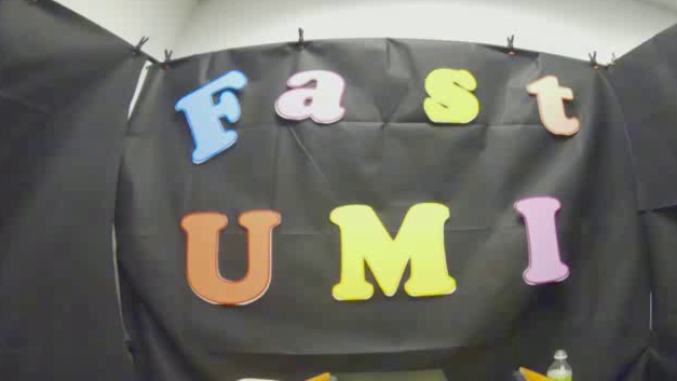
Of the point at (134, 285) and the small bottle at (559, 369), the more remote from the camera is the point at (134, 285).
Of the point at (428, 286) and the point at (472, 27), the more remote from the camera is the point at (472, 27).
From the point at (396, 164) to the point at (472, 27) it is 34.5 inches.
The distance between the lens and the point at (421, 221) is 40.6 inches.
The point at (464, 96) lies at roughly 46.5 inches from the camera.
